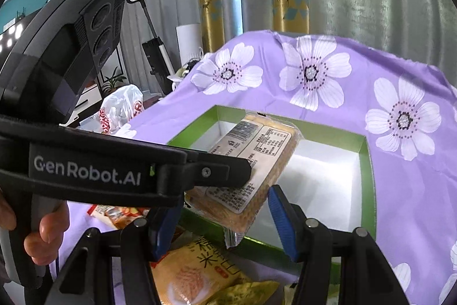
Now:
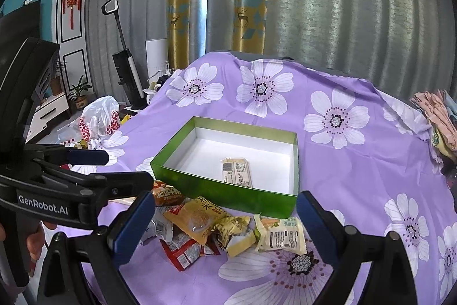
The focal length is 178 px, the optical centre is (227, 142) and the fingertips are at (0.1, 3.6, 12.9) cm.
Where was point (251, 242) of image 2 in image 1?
out of view
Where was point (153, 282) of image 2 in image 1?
out of view
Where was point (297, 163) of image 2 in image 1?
[371, 185]
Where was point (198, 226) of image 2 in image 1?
[180, 299]
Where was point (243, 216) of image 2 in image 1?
[268, 281]
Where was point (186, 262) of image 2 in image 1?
out of view
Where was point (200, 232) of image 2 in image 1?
out of view
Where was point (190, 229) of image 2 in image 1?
[168, 299]
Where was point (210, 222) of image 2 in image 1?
[203, 295]
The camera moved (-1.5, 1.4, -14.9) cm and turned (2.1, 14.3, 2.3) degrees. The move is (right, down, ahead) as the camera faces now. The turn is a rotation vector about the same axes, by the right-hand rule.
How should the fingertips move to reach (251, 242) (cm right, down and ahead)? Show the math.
Match in image 1: out of view, so can't triangulate
Estimated depth ≈ 22.5 cm
Right of the camera ≈ 3.4 cm
Down from the camera ≈ 14.3 cm
Offset = (right, down, depth) − fingertips = (3.4, 14.3, 22.5) − (0.1, 3.6, 12.9) = (3.3, 10.7, 9.6) cm
Between the fingers? no
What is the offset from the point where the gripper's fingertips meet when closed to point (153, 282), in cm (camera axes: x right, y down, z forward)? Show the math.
Match in image 1: out of view, so can't triangulate
Estimated depth ≈ 18.3 cm
Right of the camera ≈ -10.9 cm
Down from the camera ≈ 20.4 cm
Offset = (right, down, depth) − fingertips = (-10.9, 20.4, 18.3) − (0.1, 3.6, 12.9) = (-11.0, 16.8, 5.4) cm
Between the fingers? no
